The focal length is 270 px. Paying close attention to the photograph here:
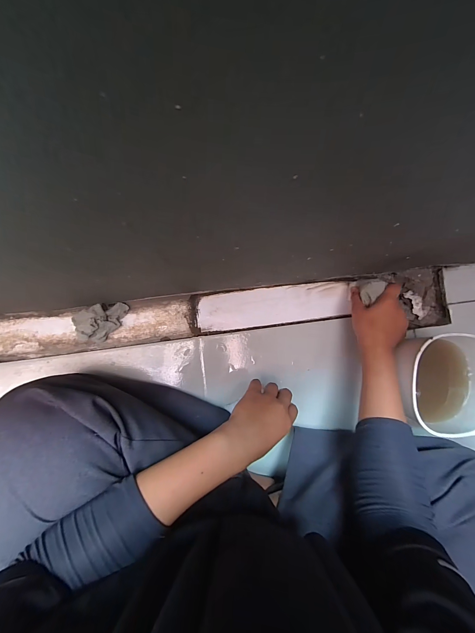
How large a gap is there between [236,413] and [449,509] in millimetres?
271

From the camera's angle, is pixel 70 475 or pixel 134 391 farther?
pixel 134 391

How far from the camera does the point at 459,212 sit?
0.393 meters

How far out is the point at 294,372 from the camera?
46.5 centimetres

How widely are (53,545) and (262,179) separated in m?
0.528

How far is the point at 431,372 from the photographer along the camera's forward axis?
19.00 inches

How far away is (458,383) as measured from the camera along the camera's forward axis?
17.11 inches

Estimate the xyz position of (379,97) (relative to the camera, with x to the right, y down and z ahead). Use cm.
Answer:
(19.5, -30.1, 36.4)

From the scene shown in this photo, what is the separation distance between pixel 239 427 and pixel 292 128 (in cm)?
44.5

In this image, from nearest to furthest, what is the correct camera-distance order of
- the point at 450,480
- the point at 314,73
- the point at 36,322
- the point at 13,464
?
the point at 13,464, the point at 450,480, the point at 314,73, the point at 36,322

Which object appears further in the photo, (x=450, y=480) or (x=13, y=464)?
(x=450, y=480)

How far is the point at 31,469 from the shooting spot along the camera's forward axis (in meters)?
0.266

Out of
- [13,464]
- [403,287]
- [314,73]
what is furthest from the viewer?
[403,287]

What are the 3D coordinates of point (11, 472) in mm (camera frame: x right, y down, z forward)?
(-226, 157, 266)

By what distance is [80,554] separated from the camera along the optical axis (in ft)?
0.773

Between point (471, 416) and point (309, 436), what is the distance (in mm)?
238

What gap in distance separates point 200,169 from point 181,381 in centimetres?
34.2

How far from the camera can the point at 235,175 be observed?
442 millimetres

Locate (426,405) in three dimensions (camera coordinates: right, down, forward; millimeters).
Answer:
(351, 165, 493)

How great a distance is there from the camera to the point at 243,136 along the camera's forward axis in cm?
42.2

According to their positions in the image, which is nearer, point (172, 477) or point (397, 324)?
point (172, 477)

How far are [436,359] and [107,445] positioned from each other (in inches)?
20.94

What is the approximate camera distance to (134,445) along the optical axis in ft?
1.015
